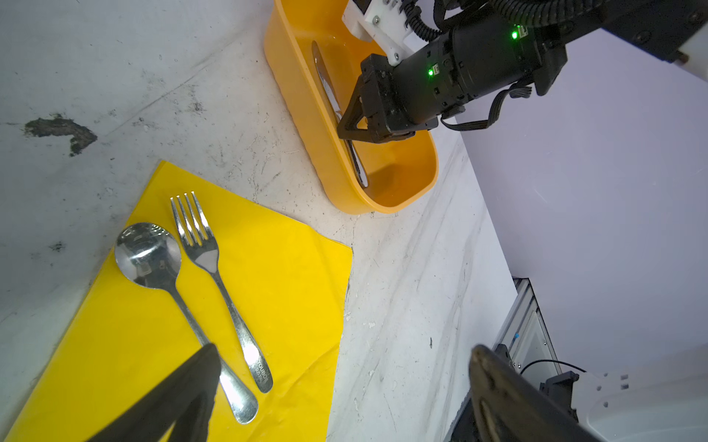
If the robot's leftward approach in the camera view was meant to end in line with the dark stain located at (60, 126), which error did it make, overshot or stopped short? stopped short
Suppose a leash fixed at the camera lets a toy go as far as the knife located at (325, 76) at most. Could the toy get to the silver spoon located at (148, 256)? yes
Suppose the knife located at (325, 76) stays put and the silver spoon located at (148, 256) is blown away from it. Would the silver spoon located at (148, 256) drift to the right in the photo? no
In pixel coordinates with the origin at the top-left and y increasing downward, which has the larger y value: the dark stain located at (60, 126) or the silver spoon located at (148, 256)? the silver spoon
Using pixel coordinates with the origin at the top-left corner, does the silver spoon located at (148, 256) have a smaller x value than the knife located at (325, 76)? yes
